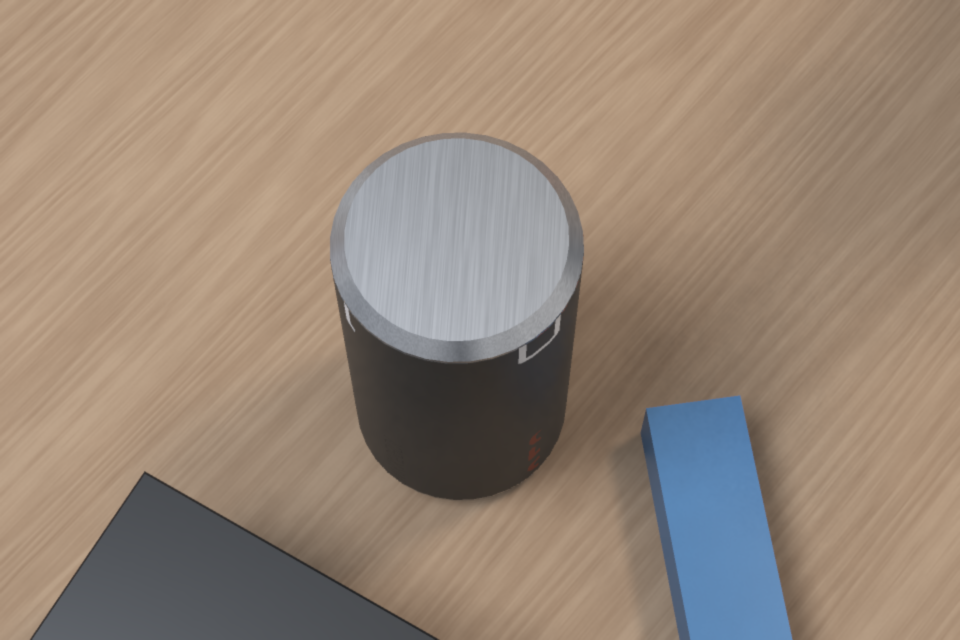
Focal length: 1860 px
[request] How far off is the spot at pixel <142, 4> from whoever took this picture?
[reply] Approximately 65.1 cm
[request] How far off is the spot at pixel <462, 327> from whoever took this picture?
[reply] Approximately 47.0 cm
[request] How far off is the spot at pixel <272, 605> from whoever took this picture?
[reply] Approximately 48.9 cm
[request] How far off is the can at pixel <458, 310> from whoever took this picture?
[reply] Approximately 47.2 cm
